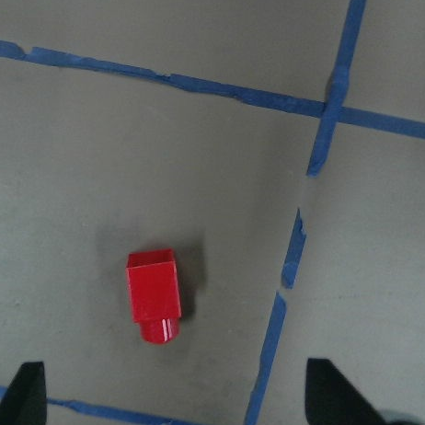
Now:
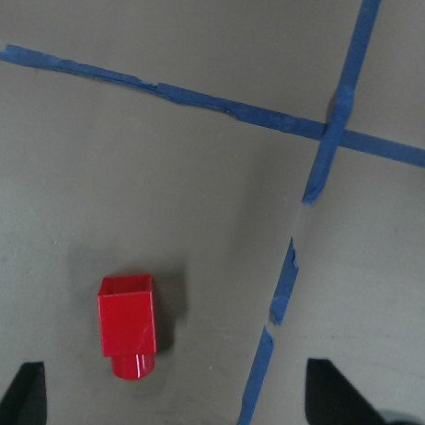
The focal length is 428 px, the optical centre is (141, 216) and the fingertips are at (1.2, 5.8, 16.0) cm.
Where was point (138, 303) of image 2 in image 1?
[162, 272]
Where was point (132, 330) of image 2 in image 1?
[158, 298]
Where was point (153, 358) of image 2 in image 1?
[178, 323]
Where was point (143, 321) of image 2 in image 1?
[168, 289]
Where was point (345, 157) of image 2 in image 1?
[344, 132]
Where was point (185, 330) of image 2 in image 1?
[205, 298]
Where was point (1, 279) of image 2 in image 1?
[36, 260]
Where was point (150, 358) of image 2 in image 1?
[175, 322]
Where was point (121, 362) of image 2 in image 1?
[150, 327]
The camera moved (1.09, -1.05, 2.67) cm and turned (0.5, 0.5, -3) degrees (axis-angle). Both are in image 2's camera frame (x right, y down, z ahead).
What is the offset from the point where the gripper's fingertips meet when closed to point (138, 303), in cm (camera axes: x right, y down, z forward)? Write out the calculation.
In image 1: (162, 272)
Lens distortion: small
With the camera's turn undone = (162, 272) rotated by (-0.5, -0.5, 3) degrees = (155, 277)
Shift in y = 277 - 303 = -26 px
Pixels from centre = 277 - 216 = 61 px
Depth = (focal length · move down - pixels from centre · move ahead) / shift = (428 · (-1.05) - 61 · 2.67) / (-26) = (-449.4 - 162.87) / (-26) = -612.27 / (-26) = 23.5 cm
Right of the camera = (x - centre x) · depth / focal length = (138 - 141) · 23.5 / 428 = -0.2 cm
Down from the camera = (y - centre y) · depth / focal length = (303 - 216) · 23.5 / 428 = 4.8 cm
Offset = (right, down, depth) - fingertips = (-0.2, 4.8, 23.5) - (1.2, 5.8, 16.0) = (-1.4, -1.0, 7.5) cm
Would closing now pinch that exact spot? no
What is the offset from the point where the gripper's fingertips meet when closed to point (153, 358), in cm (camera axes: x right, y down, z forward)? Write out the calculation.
In image 1: (178, 323)
Lens distortion: small
With the camera's turn undone = (178, 323) rotated by (-0.5, -0.5, 3) degrees = (169, 329)
Shift in y = 329 - 358 = -29 px
Pixels from centre = 329 - 216 = 113 px
Depth = (focal length · move down - pixels from centre · move ahead) / shift = (428 · (-1.05) - 113 · 2.67) / (-29) = (-449.4 - 301.71) / (-29) = -751.11 / (-29) = 25.9 cm
Right of the camera = (x - centre x) · depth / focal length = (153 - 141) · 25.9 / 428 = 0.7 cm
Down from the camera = (y - centre y) · depth / focal length = (358 - 216) · 25.9 / 428 = 8.6 cm
Offset = (right, down, depth) - fingertips = (0.7, 8.6, 25.9) - (1.2, 5.8, 16.0) = (-0.5, 2.8, 9.9) cm
Would closing now pinch that exact spot? no
